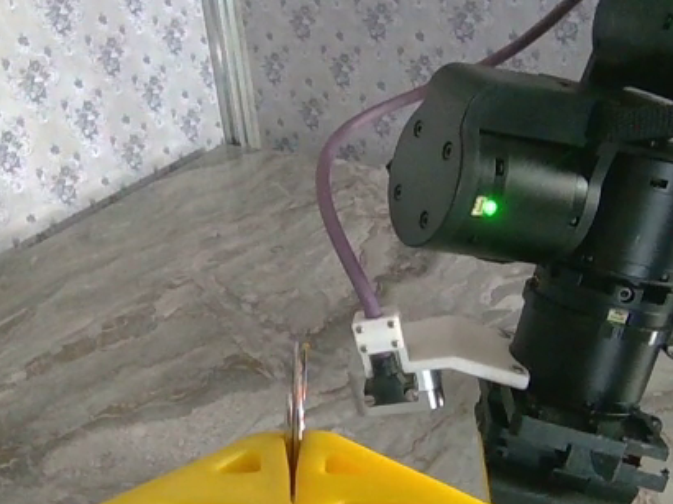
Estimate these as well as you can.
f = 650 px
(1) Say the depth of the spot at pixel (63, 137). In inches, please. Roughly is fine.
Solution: 30
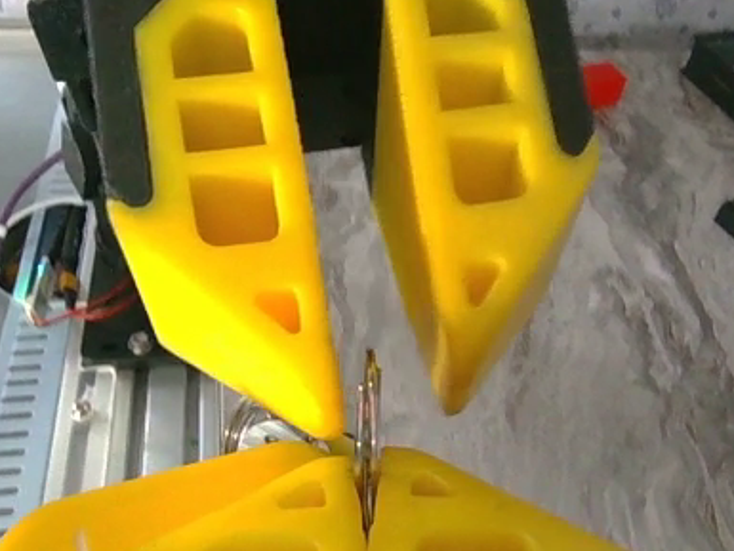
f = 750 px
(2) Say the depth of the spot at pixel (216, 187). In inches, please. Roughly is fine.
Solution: 4
